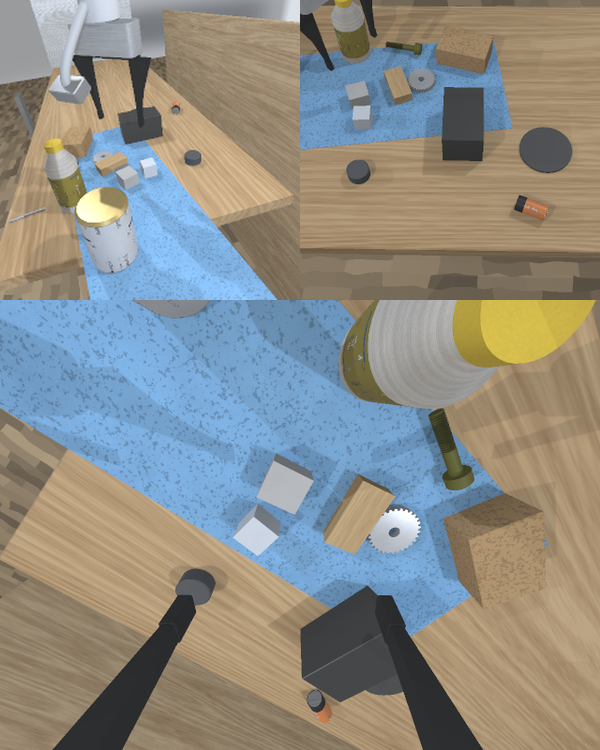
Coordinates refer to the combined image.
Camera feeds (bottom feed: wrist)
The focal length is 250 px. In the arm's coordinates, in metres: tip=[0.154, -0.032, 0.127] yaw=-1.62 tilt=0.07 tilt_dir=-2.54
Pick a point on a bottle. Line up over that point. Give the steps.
Bottle: at (441, 341)
Going straight down, the gripper lands at: (288, 506)
Error right in the image: about 0.056 m
Error up in the image: about 0.103 m
Image right, in the arm's axes = (cos(yaw), sin(yaw)) = (cos(-1.62), sin(-1.62)) = (-0.049, -0.999)
Image up, in the arm's axes = (-sin(yaw), cos(yaw)) = (0.999, -0.049)
Move = error right * image right + error up * image up = 0.056 * (-0.049, -0.999) + 0.103 * (0.999, -0.049) = (0.100, -0.061) m
Goal = tip + move = (0.154, -0.032) + (0.100, -0.061) = (0.254, -0.093) m
Distance to move = sqrt(0.100^2 + (-0.061)^2) = 0.117 m
Already lined up (within 0.02 m)? 0.117 >= 0.02, so no
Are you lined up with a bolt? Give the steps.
Bolt: at (450, 454)
Going straight down, the gripper lands at: (288, 506)
Error right in the image: about 0.137 m
Error up in the image: about 0.041 m
Image right, in the arm's axes = (cos(yaw), sin(yaw)) = (cos(-1.62), sin(-1.62)) = (-0.049, -0.999)
Image up, in the arm's axes = (-sin(yaw), cos(yaw)) = (0.999, -0.049)
Move = error right * image right + error up * image up = 0.137 * (-0.049, -0.999) + 0.041 * (0.999, -0.049) = (0.034, -0.139) m
Goal = tip + move = (0.154, -0.032) + (0.034, -0.139) = (0.188, -0.171) m
Distance to move = sqrt(0.034^2 + (-0.139)^2) = 0.143 m
Lined up (within 0.02 m)? 0.143 >= 0.02, so no
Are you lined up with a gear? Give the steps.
Gear: at (399, 535)
Going straight down, the gripper lands at: (288, 506)
Error right in the image: about 0.112 m
Error up in the image: about -0.043 m
Image right, in the arm's axes = (cos(yaw), sin(yaw)) = (cos(-1.62), sin(-1.62)) = (-0.049, -0.999)
Image up, in the arm's axes = (-sin(yaw), cos(yaw)) = (0.999, -0.049)
Move = error right * image right + error up * image up = 0.112 * (-0.049, -0.999) + (-0.043) * (0.999, -0.049) = (-0.048, -0.110) m
Goal = tip + move = (0.154, -0.032) + (-0.048, -0.110) = (0.106, -0.142) m
Distance to move = sqrt((-0.048)^2 + (-0.110)^2) = 0.120 m
Lined up (within 0.02 m)? 0.120 >= 0.02, so no
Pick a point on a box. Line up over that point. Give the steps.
Box: at (346, 649)
Going straight down, the gripper lands at: (288, 506)
Error right in the image: about 0.056 m
Error up in the image: about -0.146 m
Image right, in the arm's axes = (cos(yaw), sin(yaw)) = (cos(-1.62), sin(-1.62)) = (-0.049, -0.999)
Image up, in the arm's axes = (-sin(yaw), cos(yaw)) = (0.999, -0.049)
Move = error right * image right + error up * image up = 0.056 * (-0.049, -0.999) + (-0.146) * (0.999, -0.049) = (-0.149, -0.049) m
Goal = tip + move = (0.154, -0.032) + (-0.149, -0.049) = (0.005, -0.081) m
Distance to move = sqrt((-0.149)^2 + (-0.049)^2) = 0.157 m
Already lined up (within 0.02 m)? 0.157 >= 0.02, so no
